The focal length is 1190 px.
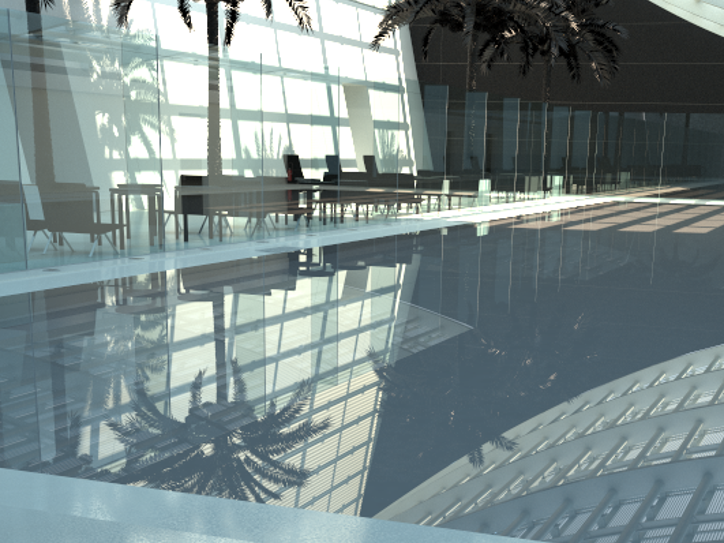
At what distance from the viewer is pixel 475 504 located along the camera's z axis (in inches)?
194

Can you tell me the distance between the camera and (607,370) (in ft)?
26.9

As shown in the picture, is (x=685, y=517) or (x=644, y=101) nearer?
(x=685, y=517)

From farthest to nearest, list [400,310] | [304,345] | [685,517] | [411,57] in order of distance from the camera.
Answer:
[411,57] > [400,310] > [304,345] > [685,517]

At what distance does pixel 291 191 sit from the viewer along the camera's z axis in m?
19.6

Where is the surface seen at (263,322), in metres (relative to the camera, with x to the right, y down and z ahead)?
(-0.83, 0.43, 10.18)

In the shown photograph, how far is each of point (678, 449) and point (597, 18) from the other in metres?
35.7

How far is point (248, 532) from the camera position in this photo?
4428 millimetres

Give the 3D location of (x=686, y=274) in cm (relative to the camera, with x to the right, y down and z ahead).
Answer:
(407, 4, 1510)

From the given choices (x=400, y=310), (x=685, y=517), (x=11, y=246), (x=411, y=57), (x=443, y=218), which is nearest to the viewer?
(x=685, y=517)

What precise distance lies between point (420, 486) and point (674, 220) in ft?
78.2

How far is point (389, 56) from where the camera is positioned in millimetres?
41892

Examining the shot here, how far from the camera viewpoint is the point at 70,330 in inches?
375

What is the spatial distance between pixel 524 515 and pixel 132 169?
37.4 ft

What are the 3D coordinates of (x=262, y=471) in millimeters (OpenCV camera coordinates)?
(-459, 903, 5406)

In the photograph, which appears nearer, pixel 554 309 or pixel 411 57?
pixel 554 309

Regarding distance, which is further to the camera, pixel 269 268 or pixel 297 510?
pixel 269 268

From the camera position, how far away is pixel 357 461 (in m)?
5.61

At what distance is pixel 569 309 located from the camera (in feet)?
37.7

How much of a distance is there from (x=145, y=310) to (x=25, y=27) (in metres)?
4.24

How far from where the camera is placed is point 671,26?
134 feet

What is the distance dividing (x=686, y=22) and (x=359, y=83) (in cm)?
2185

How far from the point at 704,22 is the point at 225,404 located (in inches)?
1415
